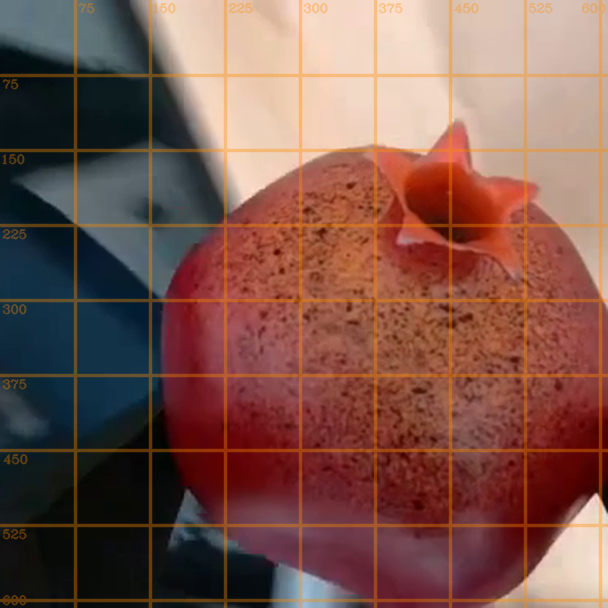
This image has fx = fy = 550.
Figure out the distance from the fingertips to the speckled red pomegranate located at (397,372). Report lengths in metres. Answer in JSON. {"estimate_m": 0.042}
